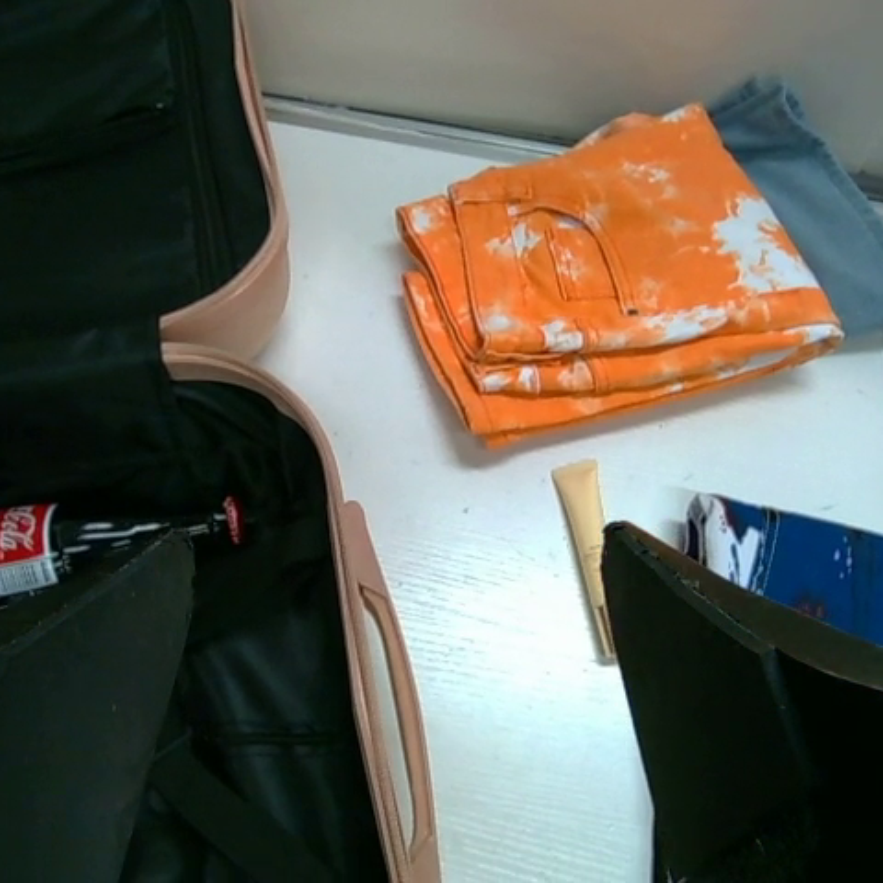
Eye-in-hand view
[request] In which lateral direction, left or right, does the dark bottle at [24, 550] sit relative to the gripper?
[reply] left
